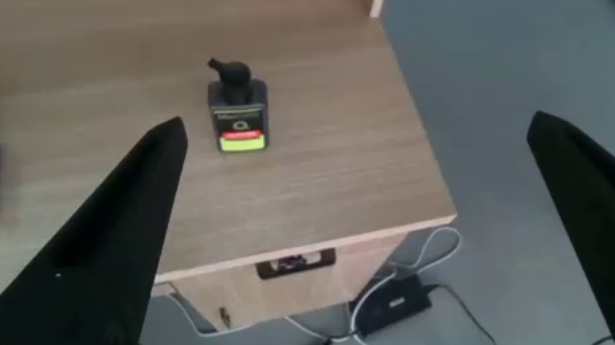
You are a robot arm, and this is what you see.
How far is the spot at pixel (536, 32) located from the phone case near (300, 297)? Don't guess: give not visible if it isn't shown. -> not visible
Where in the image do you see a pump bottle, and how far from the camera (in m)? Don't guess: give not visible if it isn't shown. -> (238, 113), 0.47 m
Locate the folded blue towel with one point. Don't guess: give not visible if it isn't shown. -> not visible
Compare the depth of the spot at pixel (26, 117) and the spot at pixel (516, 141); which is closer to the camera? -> the spot at pixel (26, 117)
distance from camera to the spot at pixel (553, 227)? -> 1.33 m
